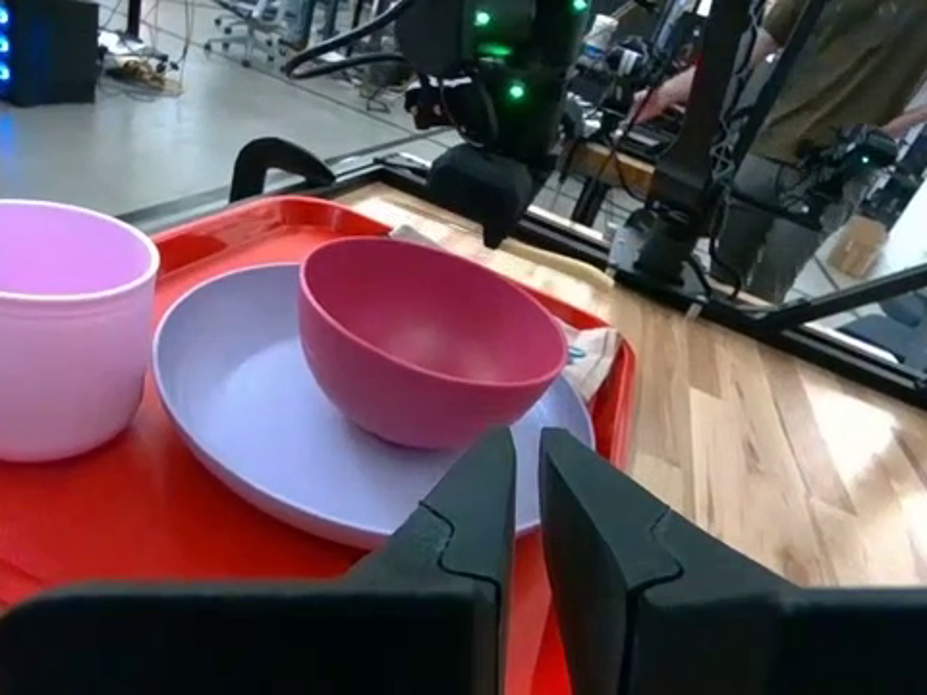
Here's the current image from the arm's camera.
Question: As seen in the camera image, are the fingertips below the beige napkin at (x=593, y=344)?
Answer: Yes.

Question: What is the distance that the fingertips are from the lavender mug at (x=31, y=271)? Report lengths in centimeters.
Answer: The gap is 28.7 centimeters.

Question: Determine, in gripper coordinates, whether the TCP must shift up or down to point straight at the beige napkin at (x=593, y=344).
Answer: Go down.

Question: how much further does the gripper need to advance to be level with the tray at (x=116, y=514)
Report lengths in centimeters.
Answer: Roughly 13.2 centimeters.

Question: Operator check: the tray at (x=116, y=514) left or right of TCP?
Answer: Left for the tray at (x=116, y=514).

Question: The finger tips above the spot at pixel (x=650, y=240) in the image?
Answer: No.

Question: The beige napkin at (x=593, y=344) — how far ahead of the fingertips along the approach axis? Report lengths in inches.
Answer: Roughly 16.0 inches ahead of the tips.

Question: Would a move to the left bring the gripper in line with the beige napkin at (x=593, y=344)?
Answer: no

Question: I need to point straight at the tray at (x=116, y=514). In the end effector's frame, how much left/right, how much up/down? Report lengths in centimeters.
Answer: It's 16.5 centimeters left and 10.1 centimeters down in the gripper's frame.

